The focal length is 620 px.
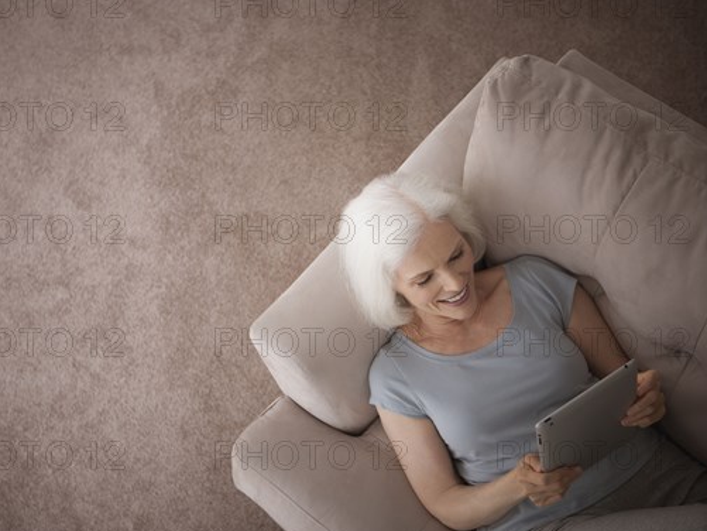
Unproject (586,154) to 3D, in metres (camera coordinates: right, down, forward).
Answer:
(0.46, -0.22, 1.21)

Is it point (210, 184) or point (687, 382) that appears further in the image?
point (210, 184)

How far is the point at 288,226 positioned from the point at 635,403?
4.18 ft

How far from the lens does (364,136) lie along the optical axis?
222 cm

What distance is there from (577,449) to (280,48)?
6.06 feet

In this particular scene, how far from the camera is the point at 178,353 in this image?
6.60 ft

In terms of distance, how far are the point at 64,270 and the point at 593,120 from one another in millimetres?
1776

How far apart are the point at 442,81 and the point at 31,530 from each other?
1.99 meters

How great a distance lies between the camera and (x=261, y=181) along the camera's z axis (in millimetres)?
2202

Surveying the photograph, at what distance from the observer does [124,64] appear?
243 cm

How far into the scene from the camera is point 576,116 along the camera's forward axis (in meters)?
1.24

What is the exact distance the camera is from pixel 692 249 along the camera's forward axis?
44.5 inches

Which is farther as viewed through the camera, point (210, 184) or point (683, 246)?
point (210, 184)

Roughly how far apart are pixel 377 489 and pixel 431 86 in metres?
1.52

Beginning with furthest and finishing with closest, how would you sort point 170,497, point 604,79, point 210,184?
1. point 210,184
2. point 170,497
3. point 604,79

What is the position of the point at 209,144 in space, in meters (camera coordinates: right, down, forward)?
(-0.53, -0.45, 2.28)

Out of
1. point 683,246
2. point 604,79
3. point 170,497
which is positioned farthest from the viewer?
point 170,497

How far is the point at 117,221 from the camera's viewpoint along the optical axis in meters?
2.20

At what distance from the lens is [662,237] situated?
3.76ft

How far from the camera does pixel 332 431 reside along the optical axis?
1.34 m

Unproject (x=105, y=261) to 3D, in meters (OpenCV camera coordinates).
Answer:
(-0.87, -0.01, 2.15)

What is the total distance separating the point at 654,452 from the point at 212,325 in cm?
134

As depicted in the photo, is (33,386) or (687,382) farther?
(33,386)
